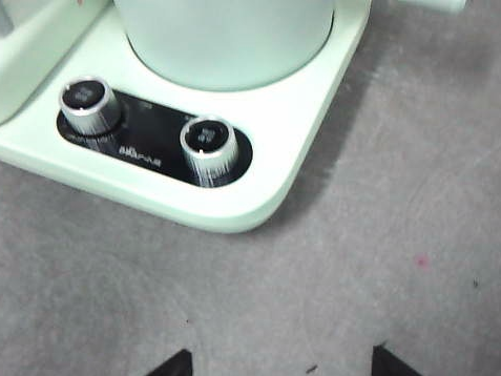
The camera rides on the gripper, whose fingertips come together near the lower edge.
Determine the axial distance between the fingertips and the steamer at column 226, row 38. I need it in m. 0.21 m
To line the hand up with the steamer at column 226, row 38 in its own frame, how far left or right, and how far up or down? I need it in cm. left 3 cm, up 9 cm
